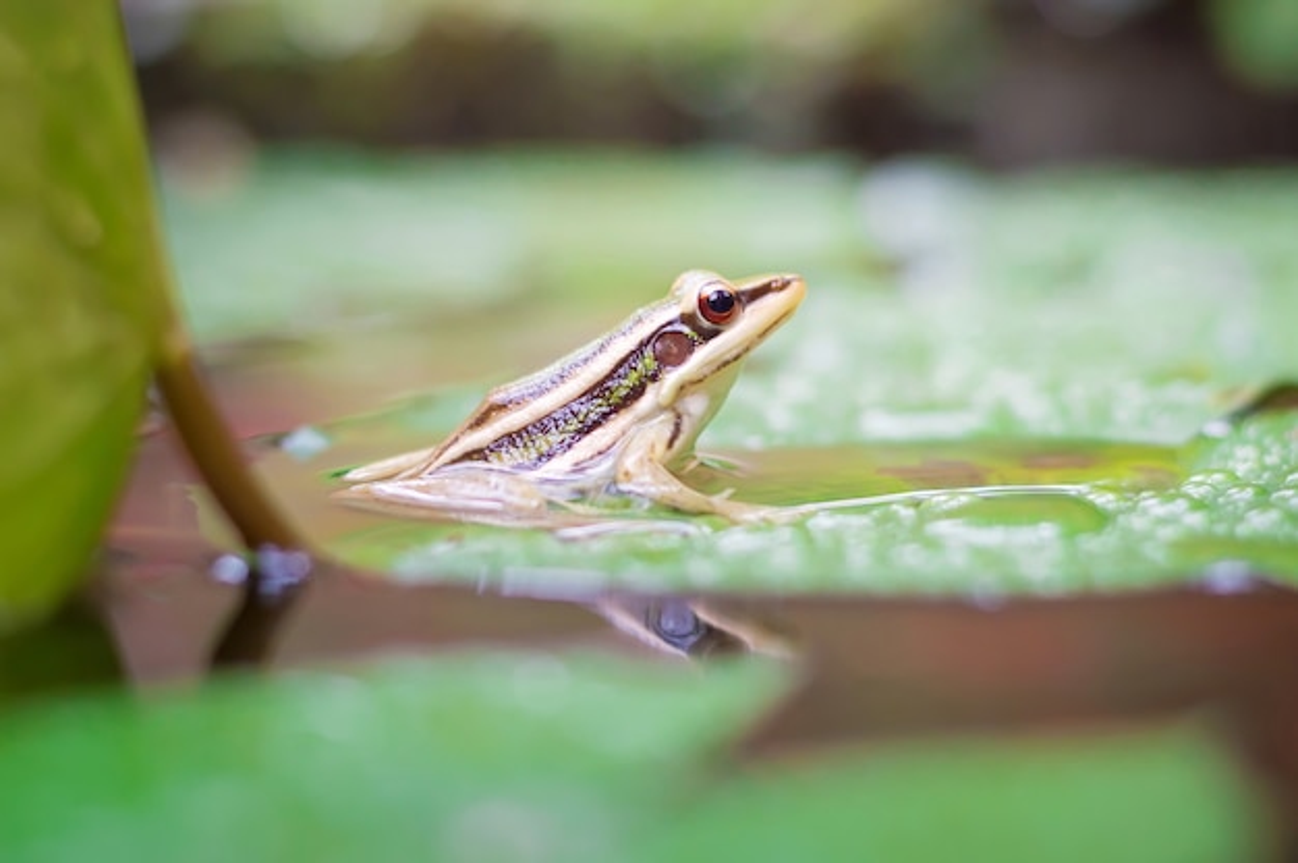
[INFO] the frog at column 598, row 415 - width: 0.017 m
[INFO] the frog at column 598, row 415 major axis length: 0.050 m
